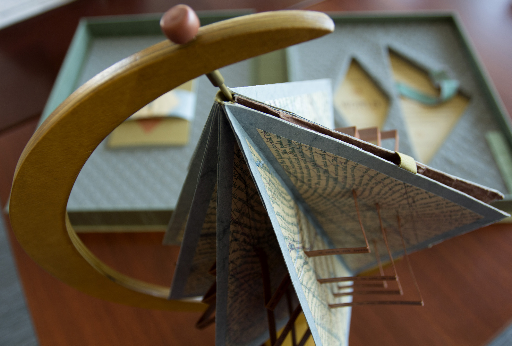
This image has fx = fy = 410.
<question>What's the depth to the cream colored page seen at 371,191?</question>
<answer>It's about 302 mm away.</answer>
